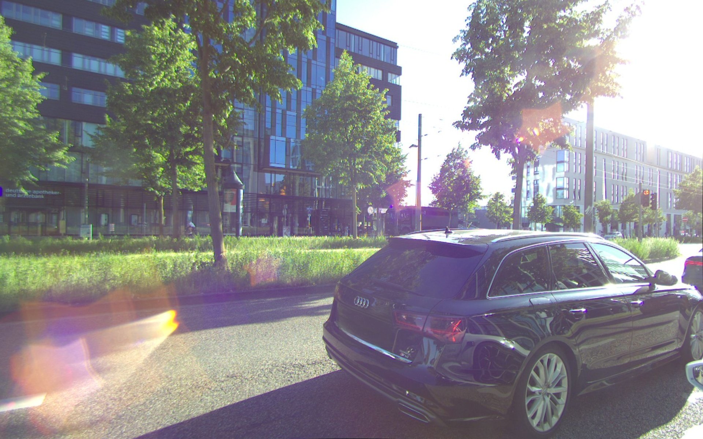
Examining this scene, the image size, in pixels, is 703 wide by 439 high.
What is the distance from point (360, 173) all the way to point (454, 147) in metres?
23.9

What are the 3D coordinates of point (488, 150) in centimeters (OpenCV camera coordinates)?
(477, -244, 1276)

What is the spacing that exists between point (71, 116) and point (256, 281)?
3927 cm

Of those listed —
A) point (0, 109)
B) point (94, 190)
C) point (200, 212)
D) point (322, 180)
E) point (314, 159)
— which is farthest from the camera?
point (322, 180)

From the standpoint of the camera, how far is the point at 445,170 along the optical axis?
41367mm

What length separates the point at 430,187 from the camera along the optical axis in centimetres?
4401

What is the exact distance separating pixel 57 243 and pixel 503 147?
1711 centimetres

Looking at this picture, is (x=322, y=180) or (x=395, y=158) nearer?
(x=395, y=158)

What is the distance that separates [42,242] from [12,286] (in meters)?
10.7

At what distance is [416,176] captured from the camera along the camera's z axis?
81.8 feet

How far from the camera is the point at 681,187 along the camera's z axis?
51.6 metres

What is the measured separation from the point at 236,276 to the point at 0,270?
3679 millimetres

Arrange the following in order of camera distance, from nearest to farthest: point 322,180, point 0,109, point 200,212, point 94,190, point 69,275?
point 69,275, point 0,109, point 94,190, point 200,212, point 322,180

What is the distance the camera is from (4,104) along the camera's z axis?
21002 mm

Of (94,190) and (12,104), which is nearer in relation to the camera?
(12,104)

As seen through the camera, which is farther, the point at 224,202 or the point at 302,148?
the point at 224,202

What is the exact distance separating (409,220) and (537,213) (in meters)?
21.5

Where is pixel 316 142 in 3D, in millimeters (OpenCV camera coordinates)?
(-2049, -4180, 19570)

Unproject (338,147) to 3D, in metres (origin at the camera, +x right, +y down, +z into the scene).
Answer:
(-0.83, -3.88, 19.55)

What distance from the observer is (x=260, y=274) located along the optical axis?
7.48 m

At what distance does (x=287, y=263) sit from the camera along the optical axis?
788 cm

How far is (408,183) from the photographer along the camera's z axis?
3649 cm

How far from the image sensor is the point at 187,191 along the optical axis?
1607 inches
